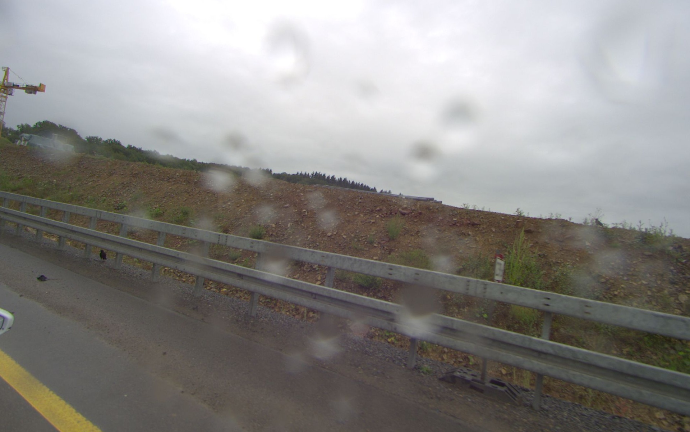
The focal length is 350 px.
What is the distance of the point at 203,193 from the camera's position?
1852 cm

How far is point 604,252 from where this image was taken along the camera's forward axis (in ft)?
31.4

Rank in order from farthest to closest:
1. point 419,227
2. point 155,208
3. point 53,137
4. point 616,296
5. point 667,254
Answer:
point 53,137 > point 155,208 > point 419,227 > point 667,254 > point 616,296

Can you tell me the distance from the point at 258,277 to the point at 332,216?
3.97 m

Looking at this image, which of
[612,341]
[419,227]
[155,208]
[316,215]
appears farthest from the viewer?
[155,208]

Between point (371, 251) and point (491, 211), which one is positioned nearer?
point (371, 251)

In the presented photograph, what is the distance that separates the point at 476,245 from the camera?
11014 mm

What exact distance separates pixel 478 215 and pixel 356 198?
4.97 metres

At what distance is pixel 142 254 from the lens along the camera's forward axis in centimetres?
653

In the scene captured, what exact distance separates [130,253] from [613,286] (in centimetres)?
1079

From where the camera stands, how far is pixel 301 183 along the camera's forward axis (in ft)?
57.9

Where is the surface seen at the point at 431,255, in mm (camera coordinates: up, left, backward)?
(-879, -2629, -10958)

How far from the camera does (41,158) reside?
103 feet

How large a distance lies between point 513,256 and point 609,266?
2355 millimetres

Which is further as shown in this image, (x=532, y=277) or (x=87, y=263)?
(x=532, y=277)

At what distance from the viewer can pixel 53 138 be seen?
52182mm

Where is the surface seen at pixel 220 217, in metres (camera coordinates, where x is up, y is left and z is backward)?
(0.35, 5.56, -15.57)

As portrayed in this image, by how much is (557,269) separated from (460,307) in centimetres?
294

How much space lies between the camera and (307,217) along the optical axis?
14.0 meters

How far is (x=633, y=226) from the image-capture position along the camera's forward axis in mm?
10511

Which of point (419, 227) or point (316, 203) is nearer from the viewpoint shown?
point (419, 227)

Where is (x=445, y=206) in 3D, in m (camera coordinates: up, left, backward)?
(0.68, -3.62, -12.98)

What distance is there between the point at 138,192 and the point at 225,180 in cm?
523
